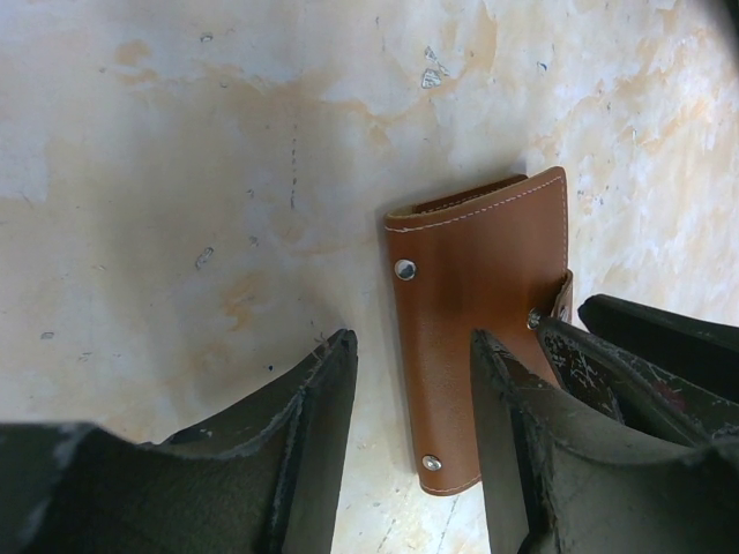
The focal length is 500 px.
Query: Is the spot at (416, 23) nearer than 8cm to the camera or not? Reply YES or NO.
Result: NO
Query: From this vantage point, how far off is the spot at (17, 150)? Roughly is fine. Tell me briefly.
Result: Somewhere near 10cm.
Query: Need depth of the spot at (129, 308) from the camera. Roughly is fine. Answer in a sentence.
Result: It's about 12cm away.
